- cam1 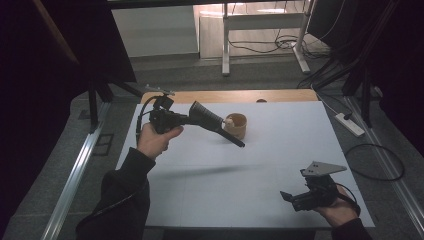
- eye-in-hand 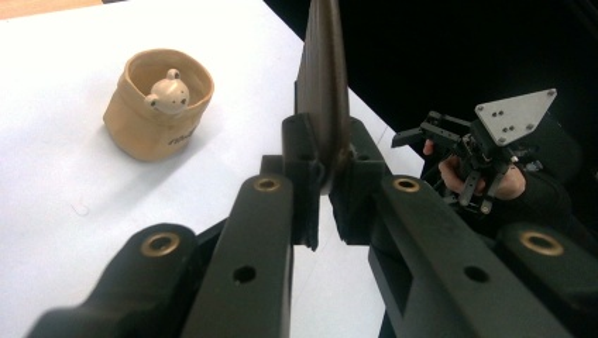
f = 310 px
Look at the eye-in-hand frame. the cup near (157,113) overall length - 4.2 inches
